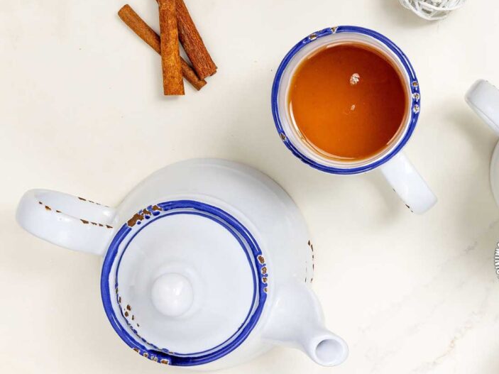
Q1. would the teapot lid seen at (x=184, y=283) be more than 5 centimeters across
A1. Yes.

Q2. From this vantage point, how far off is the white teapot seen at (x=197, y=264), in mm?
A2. 481 millimeters.

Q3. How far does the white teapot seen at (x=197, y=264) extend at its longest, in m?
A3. 0.190 meters.

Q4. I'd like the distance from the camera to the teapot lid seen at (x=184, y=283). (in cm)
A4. 46.5 centimeters.

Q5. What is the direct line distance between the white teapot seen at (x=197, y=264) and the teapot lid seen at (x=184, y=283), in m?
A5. 0.019 meters.

